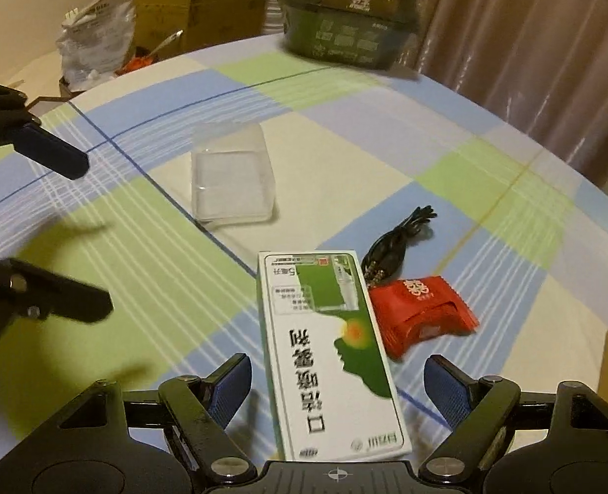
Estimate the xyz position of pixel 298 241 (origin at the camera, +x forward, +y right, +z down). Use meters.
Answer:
(0.246, -0.004, -0.004)

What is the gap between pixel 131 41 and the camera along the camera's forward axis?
0.882 meters

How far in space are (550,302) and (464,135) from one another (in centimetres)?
24.0

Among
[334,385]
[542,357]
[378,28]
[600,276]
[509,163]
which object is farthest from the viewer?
[378,28]

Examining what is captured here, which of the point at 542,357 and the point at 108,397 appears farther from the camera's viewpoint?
the point at 542,357

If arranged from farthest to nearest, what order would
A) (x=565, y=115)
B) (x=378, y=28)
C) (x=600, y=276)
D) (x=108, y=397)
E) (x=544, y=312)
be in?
(x=565, y=115) > (x=378, y=28) > (x=600, y=276) > (x=544, y=312) > (x=108, y=397)

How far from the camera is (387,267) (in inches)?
8.90

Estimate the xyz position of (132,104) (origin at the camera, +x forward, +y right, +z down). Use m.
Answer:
(0.339, -0.182, -0.151)

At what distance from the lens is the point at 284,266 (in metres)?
0.190

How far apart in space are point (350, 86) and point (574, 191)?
1.054ft

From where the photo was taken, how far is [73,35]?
0.770 m

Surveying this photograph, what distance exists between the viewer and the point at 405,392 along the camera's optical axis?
18.3cm

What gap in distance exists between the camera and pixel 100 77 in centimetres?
82.7

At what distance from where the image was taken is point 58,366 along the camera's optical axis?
0.160m

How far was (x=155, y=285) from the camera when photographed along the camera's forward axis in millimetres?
206

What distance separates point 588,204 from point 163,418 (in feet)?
1.641

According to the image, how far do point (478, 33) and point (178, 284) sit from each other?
1329 millimetres

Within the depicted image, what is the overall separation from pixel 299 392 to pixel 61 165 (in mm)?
185

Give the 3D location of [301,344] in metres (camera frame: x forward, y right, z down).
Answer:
(0.162, -0.002, 0.044)

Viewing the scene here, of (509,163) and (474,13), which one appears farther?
(474,13)

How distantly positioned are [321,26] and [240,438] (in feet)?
1.555

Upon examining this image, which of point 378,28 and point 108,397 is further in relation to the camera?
point 378,28

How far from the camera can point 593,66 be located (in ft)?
2.703
